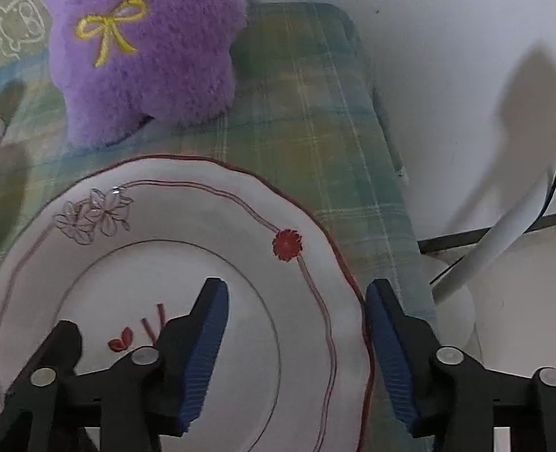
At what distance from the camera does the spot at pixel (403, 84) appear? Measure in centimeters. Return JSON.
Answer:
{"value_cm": 39}
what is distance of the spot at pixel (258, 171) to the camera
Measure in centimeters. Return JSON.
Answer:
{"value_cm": 19}
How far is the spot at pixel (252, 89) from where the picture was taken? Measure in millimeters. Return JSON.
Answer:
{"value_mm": 221}
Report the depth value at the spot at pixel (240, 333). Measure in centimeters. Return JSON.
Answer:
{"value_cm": 15}
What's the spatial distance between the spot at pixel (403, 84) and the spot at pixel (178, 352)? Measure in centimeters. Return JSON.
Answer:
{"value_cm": 40}
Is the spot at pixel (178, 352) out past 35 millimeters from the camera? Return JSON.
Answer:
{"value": true}
